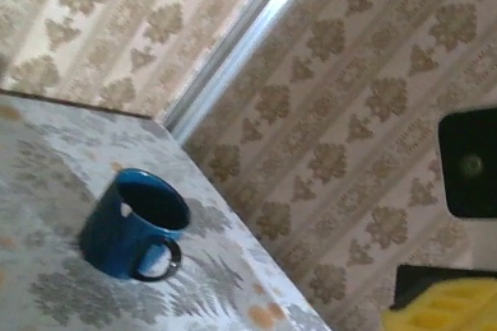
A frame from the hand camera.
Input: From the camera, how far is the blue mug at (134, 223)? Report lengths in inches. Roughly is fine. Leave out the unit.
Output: 19
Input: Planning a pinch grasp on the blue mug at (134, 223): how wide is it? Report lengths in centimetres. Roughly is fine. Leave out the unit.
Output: 10
